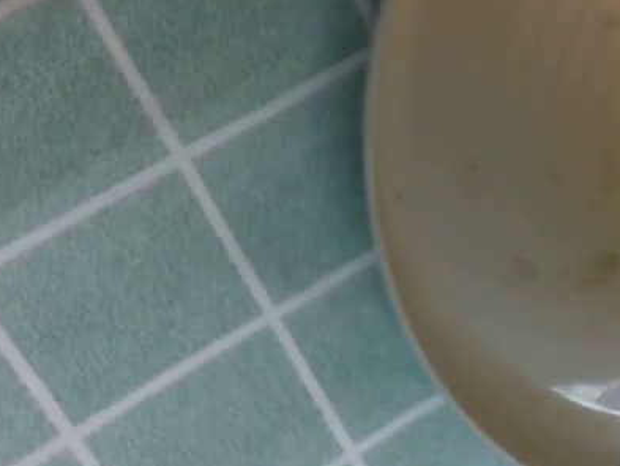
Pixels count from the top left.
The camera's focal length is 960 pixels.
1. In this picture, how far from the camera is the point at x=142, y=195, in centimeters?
Its depth is about 23 cm.
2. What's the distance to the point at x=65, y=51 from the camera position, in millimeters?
Looks like 218 mm.
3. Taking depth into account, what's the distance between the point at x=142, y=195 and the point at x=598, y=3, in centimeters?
Straight line: 12 cm.
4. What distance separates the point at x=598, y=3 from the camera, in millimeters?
Roughly 234 mm.
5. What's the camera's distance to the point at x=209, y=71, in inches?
Around 9 in.
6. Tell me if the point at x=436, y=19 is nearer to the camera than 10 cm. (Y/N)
N.
